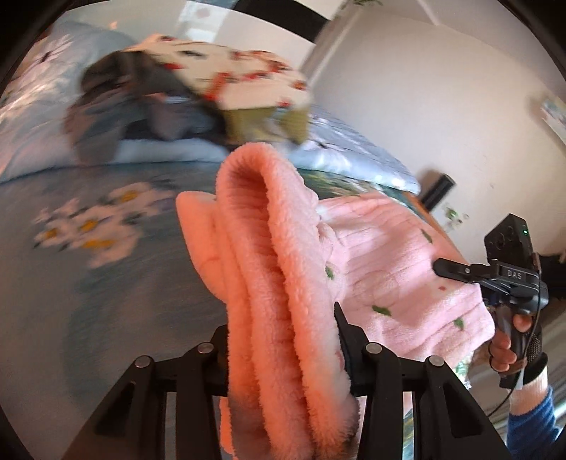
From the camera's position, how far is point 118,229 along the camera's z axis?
217mm

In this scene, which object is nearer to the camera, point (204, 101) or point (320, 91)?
point (204, 101)

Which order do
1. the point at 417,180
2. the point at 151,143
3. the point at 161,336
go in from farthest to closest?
the point at 417,180 → the point at 151,143 → the point at 161,336

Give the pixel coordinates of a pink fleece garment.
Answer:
(389, 255)

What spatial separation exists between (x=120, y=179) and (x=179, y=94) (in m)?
0.164

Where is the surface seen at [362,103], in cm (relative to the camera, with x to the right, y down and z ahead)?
(89.0, -170.5, 202.1)

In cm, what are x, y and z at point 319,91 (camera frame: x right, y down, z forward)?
(47.3, -227.1, 251.3)

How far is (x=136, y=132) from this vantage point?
0.266 meters

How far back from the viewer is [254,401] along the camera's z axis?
6.3 cm

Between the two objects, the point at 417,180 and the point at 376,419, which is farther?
the point at 417,180

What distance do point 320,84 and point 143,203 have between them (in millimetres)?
3270

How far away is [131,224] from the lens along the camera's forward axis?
0.231 metres

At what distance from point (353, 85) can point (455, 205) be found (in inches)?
74.15

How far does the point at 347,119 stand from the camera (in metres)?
2.250

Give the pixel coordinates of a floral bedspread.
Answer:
(88,226)

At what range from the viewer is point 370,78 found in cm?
183.9

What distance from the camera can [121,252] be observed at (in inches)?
7.98

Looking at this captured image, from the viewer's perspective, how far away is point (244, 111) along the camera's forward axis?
283 millimetres

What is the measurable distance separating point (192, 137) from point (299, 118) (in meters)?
0.223
